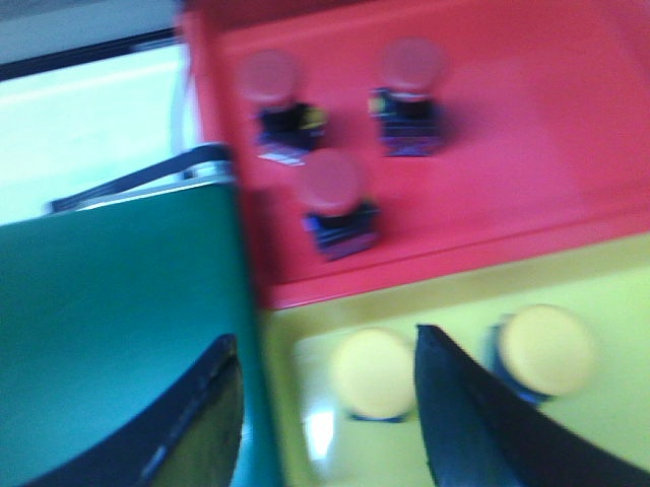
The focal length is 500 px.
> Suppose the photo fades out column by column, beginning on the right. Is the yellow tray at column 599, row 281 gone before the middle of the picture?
yes
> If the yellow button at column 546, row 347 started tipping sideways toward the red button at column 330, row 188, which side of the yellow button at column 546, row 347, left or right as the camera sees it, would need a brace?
left
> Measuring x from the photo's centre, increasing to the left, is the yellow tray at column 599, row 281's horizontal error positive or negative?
negative
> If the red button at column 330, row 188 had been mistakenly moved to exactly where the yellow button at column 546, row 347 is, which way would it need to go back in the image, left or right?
left
